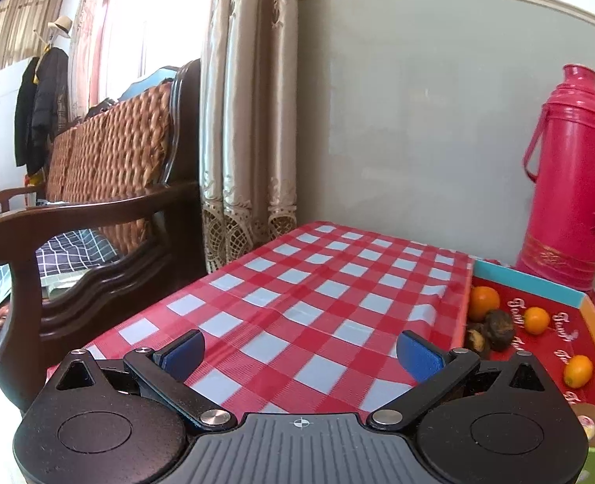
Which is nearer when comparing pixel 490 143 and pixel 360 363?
pixel 360 363

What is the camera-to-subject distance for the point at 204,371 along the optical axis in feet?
0.67

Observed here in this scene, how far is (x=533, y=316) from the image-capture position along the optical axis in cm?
23.1

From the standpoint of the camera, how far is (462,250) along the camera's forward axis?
49.0 centimetres

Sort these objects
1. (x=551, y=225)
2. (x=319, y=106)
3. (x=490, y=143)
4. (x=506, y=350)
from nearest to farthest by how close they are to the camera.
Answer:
1. (x=506, y=350)
2. (x=551, y=225)
3. (x=490, y=143)
4. (x=319, y=106)

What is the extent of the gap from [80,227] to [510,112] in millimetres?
775

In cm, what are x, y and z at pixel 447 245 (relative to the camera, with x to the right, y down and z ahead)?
(28.3, 0.4, 50.4)

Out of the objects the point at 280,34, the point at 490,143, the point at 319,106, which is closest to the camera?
the point at 490,143

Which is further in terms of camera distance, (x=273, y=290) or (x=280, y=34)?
(x=280, y=34)

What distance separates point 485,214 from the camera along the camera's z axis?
44.9 centimetres

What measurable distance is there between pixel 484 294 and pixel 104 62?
1.93 metres

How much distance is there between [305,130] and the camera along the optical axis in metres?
0.60

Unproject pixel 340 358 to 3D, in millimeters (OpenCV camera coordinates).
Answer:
(36, 96, 227)

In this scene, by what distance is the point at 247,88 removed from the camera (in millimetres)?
495

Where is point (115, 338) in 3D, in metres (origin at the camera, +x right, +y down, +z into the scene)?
(-0.174, 0.089, 0.229)

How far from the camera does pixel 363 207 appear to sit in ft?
1.91

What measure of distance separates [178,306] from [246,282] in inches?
3.49

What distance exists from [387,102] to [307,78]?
18.3cm

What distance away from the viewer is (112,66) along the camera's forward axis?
113.5 centimetres

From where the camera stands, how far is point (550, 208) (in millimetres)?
289

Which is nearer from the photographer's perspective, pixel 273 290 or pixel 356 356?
pixel 356 356

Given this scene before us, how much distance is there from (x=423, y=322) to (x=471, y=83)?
42.8 centimetres

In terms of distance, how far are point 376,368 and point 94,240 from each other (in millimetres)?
858
